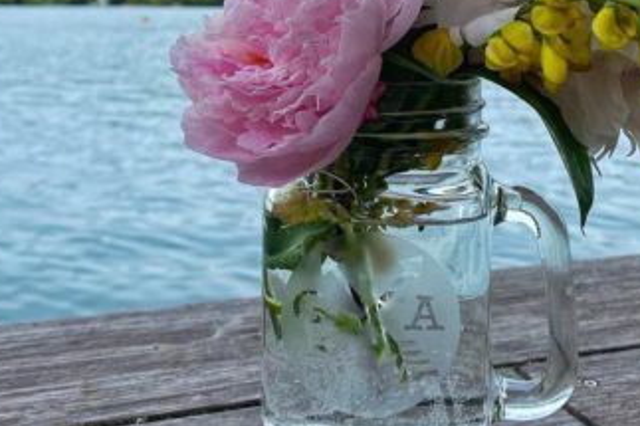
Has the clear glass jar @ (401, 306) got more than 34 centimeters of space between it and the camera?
yes
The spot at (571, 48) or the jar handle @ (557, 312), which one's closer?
the spot at (571, 48)
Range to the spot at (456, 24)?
55.1 centimeters
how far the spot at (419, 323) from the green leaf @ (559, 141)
7.4 centimeters
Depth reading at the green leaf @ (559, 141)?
55.6 centimeters
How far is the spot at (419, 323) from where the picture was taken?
58.0 centimeters
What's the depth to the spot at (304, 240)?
57.9 centimeters
